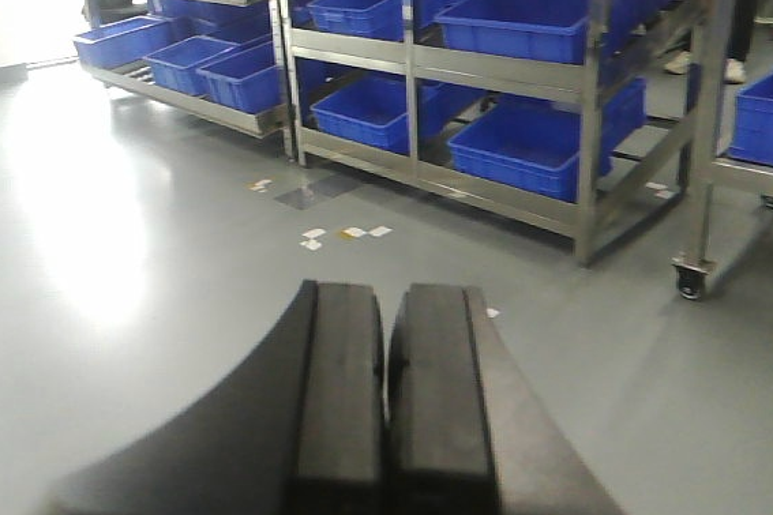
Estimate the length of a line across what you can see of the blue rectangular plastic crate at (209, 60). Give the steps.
Actual size ≈ 43.1 cm
Endpoints: (156, 82), (238, 49)
Size in pixels = √((238 - 156)² + (82 - 49)²) = 88 px
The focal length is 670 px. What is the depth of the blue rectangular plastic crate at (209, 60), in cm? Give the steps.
Distance from the camera = focal length × actual size / size in pixels = 670 × 43.1 / 88 = 328.1 cm
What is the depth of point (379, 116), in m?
2.68
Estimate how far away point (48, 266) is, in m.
2.06
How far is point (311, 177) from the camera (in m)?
2.61
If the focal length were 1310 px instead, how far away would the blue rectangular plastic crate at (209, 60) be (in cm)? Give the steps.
Distance from the camera = focal length × actual size / size in pixels = 1310 × 43.1 / 88 = 641.6 cm
